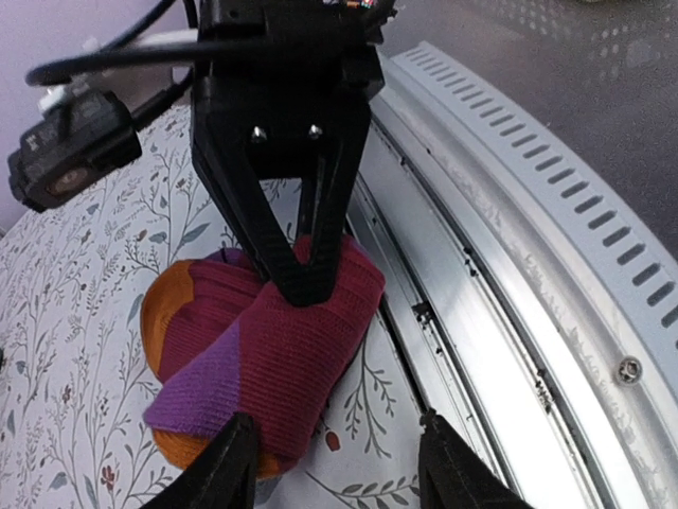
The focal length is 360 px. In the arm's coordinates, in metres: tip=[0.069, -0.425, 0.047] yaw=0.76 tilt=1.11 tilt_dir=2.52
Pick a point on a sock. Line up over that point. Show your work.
Sock: pixel (277, 363)
Where the gripper would land: (375, 443)
Offset right in the image ~ -0.020 m
Offset up in the image ~ 0.024 m
Image right, in the arm's axes = (cos(yaw), sin(yaw)) = (cos(0.76), sin(0.76)) = (0.725, 0.689)
Image up, in the arm's axes = (-sin(yaw), cos(yaw)) = (-0.689, 0.725)
Move = offset right * image right + offset up * image up = -0.020 * (0.725, 0.689) + 0.024 * (-0.689, 0.725) = (-0.031, 0.004) m
New position = tip + move = (0.069, -0.425) + (-0.031, 0.004) = (0.038, -0.421) m
Distance to move = sqrt((-0.031)**2 + 0.004**2) = 0.031 m
Lined up before moving (within 0.02 m)? 0.031 >= 0.02, so no
